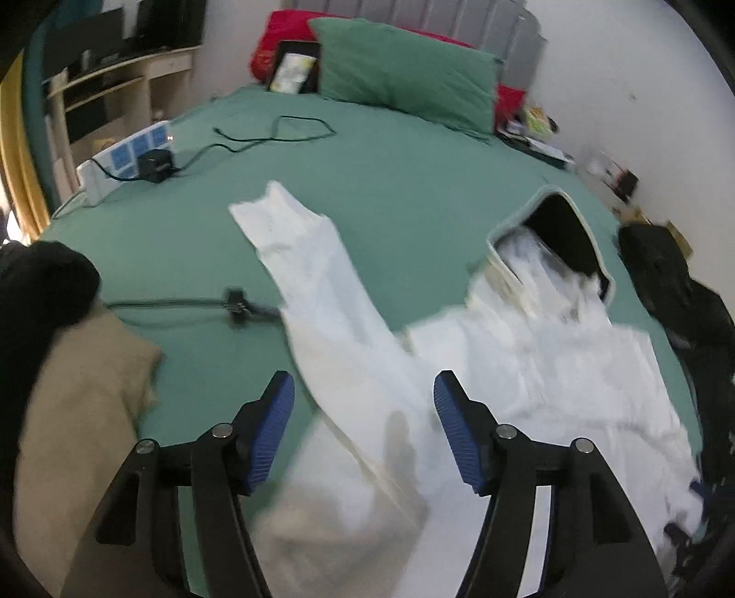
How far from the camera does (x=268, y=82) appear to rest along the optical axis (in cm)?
80.7

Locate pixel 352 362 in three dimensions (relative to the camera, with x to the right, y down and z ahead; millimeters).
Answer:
(-8, 41, 187)

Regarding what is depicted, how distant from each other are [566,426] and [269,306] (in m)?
0.27

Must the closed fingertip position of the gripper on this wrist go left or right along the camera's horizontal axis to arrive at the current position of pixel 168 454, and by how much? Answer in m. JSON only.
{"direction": "left", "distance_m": 0.059}

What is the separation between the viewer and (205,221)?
26.7cm

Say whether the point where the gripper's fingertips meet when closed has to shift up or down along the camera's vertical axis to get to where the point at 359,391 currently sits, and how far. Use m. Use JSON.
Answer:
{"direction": "down", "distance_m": 0.022}

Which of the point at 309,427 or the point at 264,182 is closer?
the point at 309,427

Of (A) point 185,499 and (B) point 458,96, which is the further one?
(B) point 458,96

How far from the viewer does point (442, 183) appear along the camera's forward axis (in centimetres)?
43.5

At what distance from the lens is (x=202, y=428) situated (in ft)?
0.47

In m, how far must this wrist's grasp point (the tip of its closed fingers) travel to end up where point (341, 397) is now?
0.05

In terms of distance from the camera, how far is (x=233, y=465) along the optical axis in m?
0.06

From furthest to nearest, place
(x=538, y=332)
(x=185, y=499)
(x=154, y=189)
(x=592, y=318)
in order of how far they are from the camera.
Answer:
(x=154, y=189) > (x=592, y=318) > (x=538, y=332) > (x=185, y=499)

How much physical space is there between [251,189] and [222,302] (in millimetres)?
186

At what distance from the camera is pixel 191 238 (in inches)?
9.71

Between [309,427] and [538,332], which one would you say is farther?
[538,332]

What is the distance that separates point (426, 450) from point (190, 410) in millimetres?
152

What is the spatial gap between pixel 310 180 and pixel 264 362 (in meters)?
0.27

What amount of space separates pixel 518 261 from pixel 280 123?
558mm

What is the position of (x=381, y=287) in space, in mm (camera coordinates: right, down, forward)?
(15, -12, 252)

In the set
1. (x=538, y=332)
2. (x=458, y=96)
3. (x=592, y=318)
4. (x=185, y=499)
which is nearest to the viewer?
(x=185, y=499)

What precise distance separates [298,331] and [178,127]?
0.66 metres

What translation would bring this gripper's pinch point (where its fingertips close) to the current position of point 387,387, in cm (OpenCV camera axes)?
(1.5, 2.1, 4.8)

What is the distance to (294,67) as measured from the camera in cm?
75.4

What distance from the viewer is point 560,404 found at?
0.19 metres

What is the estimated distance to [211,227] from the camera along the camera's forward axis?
0.864ft

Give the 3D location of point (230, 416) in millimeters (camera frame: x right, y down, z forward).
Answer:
(-85, 73, 155)
